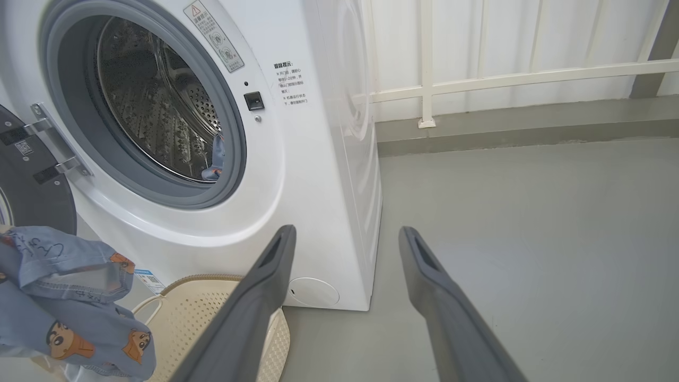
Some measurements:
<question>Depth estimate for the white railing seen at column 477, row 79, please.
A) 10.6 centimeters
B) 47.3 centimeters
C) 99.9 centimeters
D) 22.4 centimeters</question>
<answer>C)</answer>
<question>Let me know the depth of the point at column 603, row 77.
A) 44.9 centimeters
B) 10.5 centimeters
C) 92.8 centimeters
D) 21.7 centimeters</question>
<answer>C)</answer>
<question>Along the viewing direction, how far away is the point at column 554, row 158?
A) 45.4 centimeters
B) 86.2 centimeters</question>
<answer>B)</answer>
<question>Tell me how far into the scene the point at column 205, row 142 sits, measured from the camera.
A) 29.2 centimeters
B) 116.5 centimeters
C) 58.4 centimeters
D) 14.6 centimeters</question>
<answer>C)</answer>
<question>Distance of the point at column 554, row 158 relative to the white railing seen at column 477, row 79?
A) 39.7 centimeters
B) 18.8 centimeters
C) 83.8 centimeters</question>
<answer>A)</answer>
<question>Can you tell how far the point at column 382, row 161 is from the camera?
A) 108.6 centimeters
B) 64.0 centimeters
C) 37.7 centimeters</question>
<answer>A)</answer>
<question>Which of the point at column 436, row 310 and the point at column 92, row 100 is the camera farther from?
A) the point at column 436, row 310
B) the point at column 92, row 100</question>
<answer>B)</answer>
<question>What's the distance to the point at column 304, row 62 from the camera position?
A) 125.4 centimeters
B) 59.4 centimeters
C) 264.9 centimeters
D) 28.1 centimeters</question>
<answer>D)</answer>
